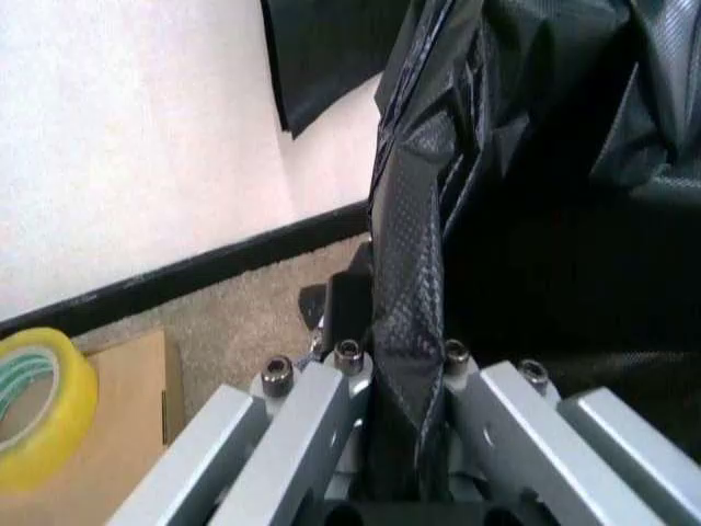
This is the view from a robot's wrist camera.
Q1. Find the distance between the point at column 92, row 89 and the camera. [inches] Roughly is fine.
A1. ~14 in

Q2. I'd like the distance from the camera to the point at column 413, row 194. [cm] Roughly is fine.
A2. ~10 cm

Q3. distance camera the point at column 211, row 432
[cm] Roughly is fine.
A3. ~7 cm

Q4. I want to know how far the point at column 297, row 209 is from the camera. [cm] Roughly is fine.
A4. ~54 cm

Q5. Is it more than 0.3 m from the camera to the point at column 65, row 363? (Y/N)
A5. Y

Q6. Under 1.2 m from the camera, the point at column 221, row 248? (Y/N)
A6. Y

